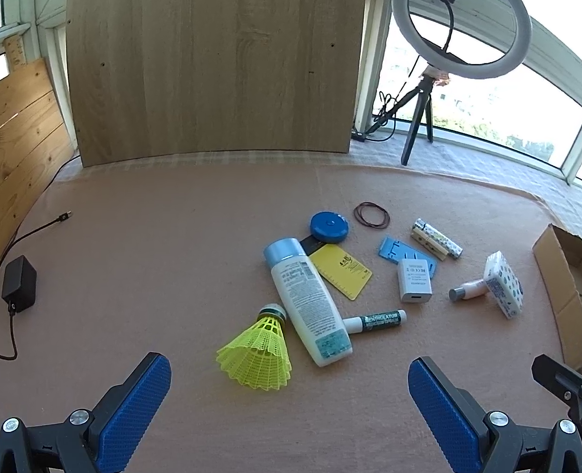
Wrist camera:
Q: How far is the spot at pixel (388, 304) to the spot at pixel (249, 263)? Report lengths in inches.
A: Looks like 6.5 in.
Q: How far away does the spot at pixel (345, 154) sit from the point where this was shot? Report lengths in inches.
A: About 21.0 in.
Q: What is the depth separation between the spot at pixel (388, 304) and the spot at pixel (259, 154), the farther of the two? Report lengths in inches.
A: Just about 8.2 in.
